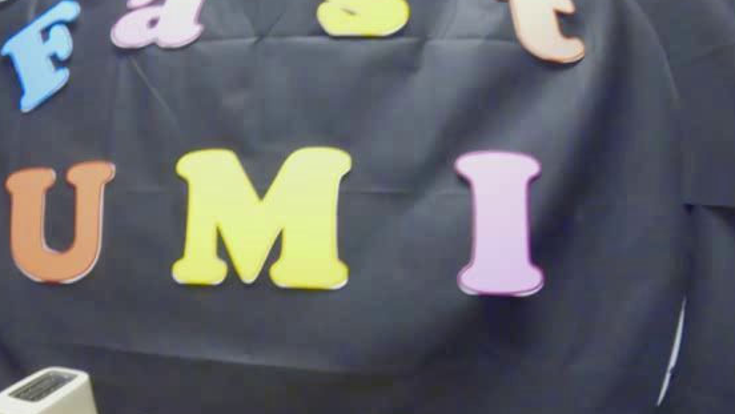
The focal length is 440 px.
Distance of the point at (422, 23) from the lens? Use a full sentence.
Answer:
The point at (422, 23) lies at roughly 87.7 cm from the camera.
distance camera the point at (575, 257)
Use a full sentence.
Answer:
The camera sees the point at (575, 257) at a depth of 78.9 cm.
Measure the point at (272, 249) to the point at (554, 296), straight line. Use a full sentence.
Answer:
From the point at (272, 249) to the point at (554, 296) it is 57.8 cm.
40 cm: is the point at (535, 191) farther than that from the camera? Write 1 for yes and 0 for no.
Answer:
1
